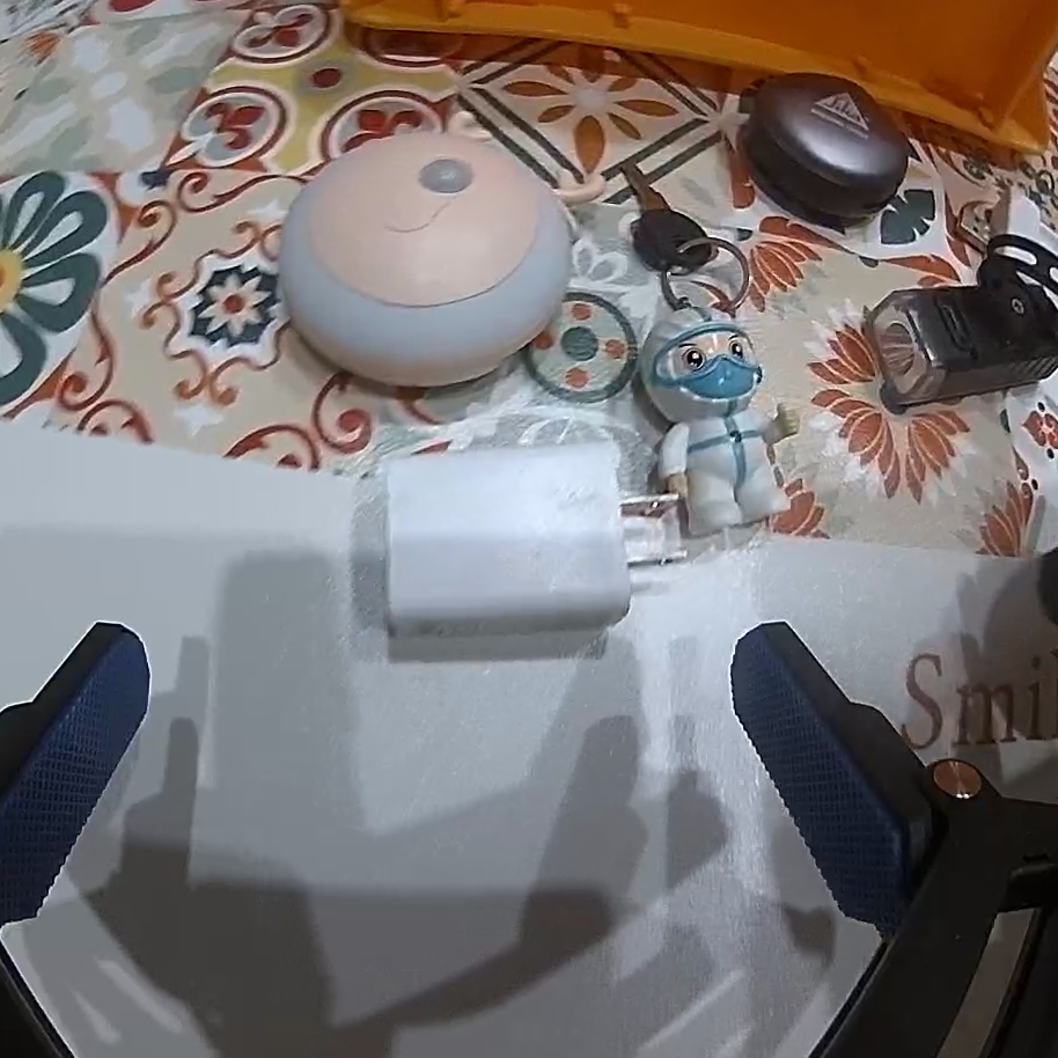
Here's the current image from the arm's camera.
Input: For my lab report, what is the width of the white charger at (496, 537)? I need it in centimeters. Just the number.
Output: 4
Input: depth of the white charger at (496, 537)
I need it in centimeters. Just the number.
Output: 13
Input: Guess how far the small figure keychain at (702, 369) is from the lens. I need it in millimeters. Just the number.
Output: 147
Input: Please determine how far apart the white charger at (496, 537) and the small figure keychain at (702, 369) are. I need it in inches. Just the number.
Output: 2
